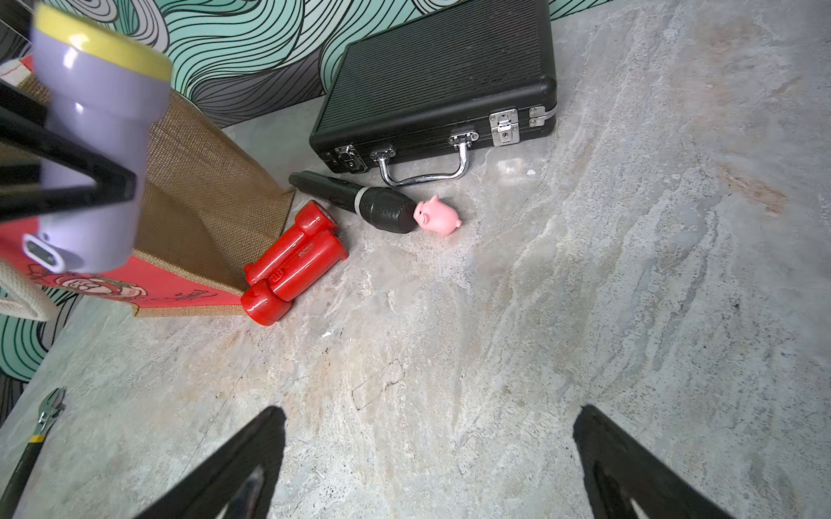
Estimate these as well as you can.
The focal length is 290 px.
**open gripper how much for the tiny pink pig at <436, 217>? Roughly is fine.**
Looks like 0.04 meters.

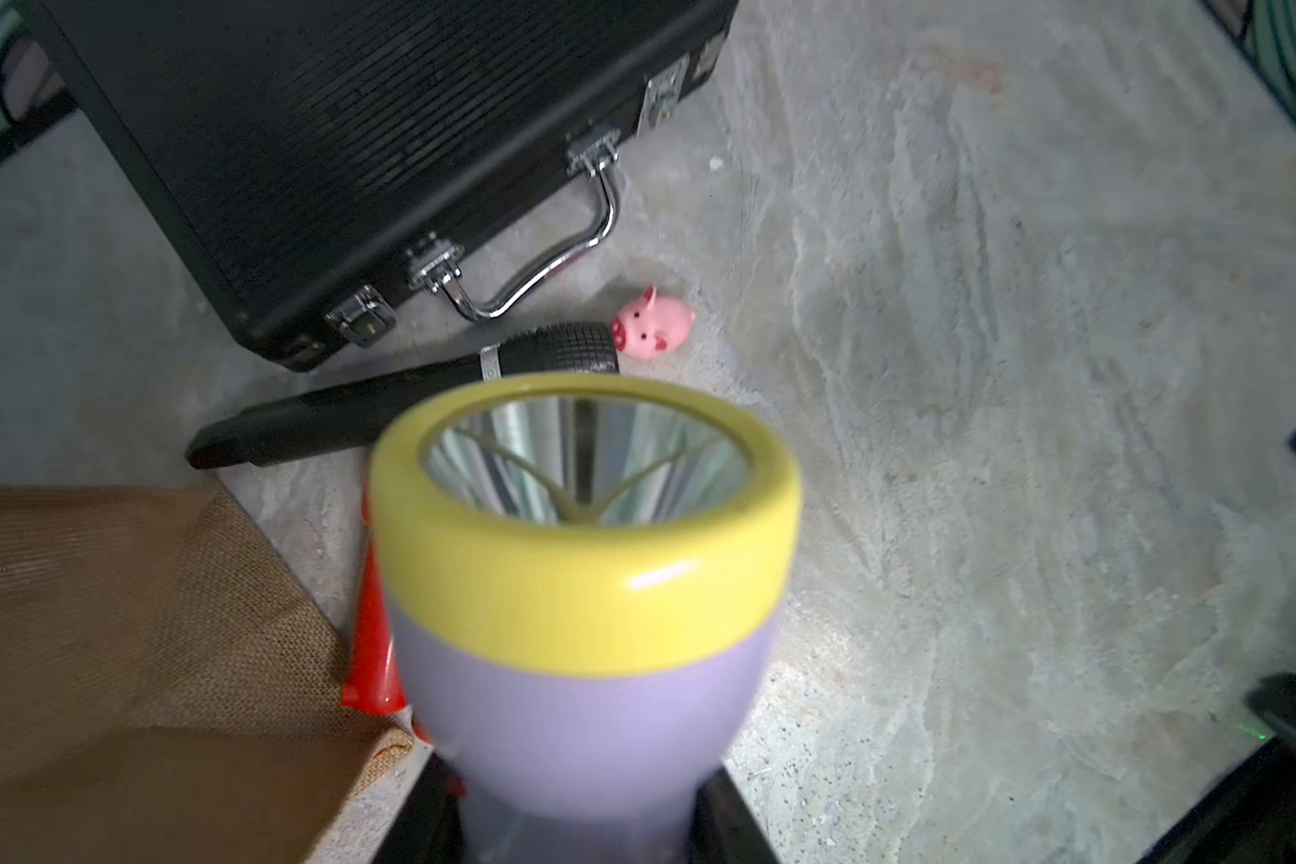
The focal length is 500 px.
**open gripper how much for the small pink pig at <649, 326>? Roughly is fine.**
Looks like 0.04 meters.

